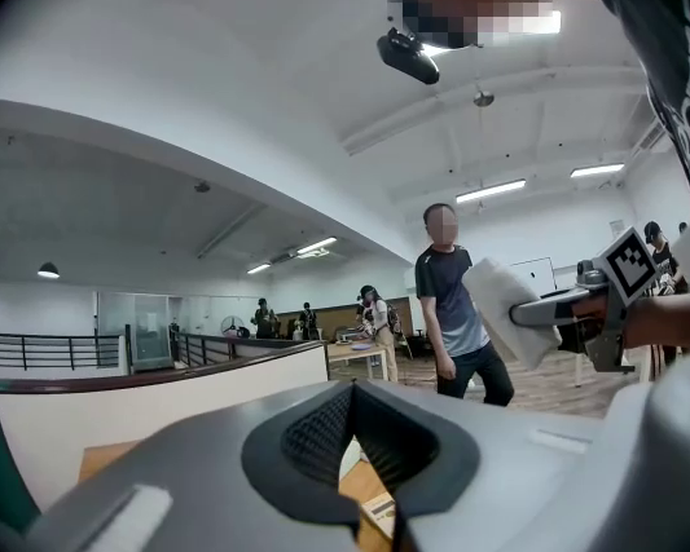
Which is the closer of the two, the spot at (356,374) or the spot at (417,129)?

The spot at (417,129).

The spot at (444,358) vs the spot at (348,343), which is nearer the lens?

The spot at (444,358).

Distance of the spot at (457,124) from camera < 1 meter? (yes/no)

No.

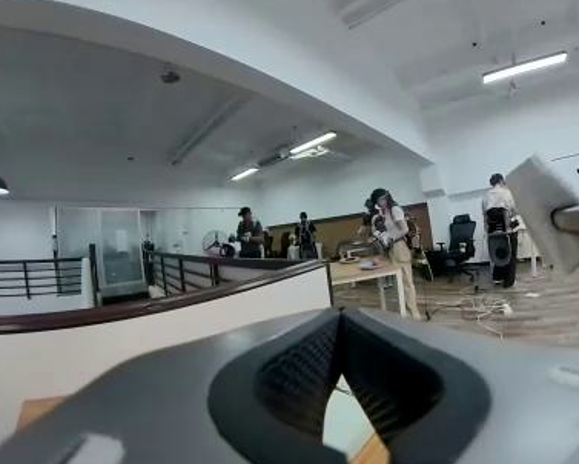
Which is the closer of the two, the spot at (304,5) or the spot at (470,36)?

The spot at (304,5).

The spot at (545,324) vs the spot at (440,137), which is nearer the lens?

The spot at (545,324).

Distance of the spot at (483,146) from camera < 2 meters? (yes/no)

No.

